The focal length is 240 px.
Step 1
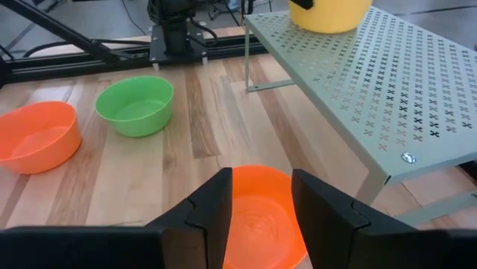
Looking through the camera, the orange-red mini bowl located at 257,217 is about 11.0 inches away.
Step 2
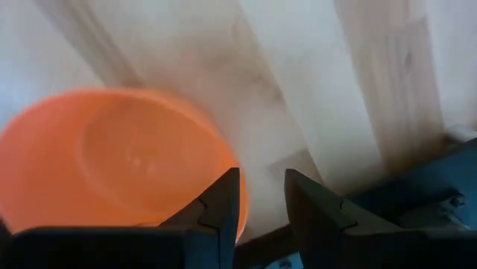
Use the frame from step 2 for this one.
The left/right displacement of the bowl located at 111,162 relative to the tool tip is 3.8 inches to the left.
